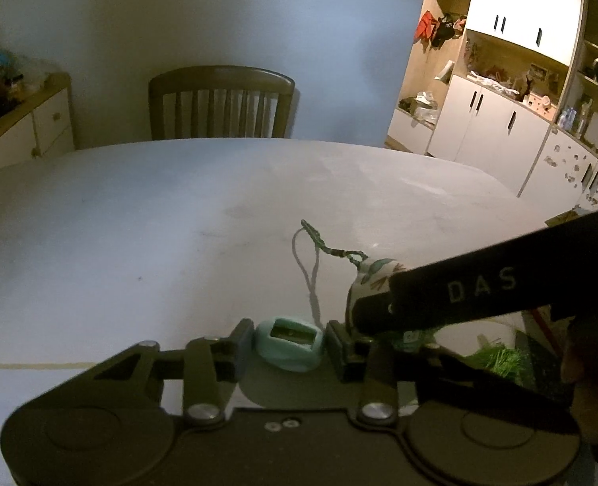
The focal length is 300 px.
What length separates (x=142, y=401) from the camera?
2.17 inches

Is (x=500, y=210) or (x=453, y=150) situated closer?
(x=500, y=210)

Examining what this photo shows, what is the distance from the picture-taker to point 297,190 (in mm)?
304

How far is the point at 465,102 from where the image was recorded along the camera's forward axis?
75.42 inches

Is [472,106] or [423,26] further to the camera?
[423,26]

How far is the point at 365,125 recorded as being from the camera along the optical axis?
119.1cm

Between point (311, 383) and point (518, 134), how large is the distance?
223.1cm

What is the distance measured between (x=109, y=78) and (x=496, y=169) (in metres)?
2.315

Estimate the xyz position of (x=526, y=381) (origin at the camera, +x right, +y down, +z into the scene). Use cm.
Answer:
(18.4, 10.8, 16.6)

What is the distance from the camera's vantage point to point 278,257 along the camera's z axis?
0.224 metres

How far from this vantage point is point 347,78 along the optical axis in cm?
101.6

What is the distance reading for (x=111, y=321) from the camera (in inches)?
5.98

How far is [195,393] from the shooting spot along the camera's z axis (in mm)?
64

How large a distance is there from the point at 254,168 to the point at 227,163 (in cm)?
3.2

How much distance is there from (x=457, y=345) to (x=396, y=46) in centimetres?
120.6

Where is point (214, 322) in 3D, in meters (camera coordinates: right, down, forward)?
(-0.051, 0.048, 0.170)

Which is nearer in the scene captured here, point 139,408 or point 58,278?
point 139,408

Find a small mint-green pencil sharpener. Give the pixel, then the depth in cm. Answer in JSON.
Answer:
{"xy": [290, 344], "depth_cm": 14.1}
